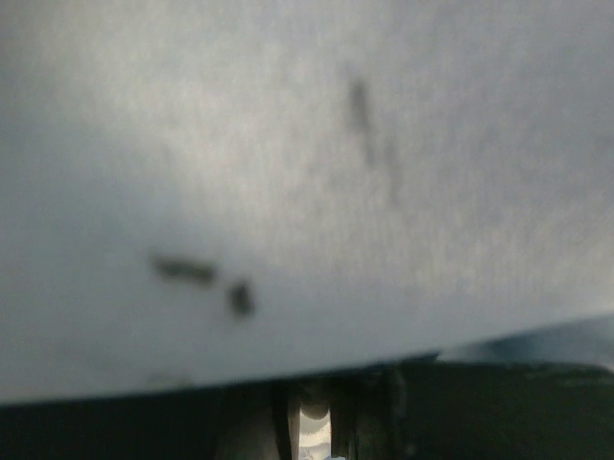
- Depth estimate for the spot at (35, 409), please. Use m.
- Maybe 0.032 meters.
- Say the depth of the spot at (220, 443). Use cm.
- It's about 3.3 centimeters away.
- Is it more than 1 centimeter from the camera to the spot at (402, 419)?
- Yes.
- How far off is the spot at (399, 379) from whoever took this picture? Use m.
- I'd estimate 0.032 meters.
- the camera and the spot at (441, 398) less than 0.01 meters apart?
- No.
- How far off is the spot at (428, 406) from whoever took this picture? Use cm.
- About 3.1 centimeters.
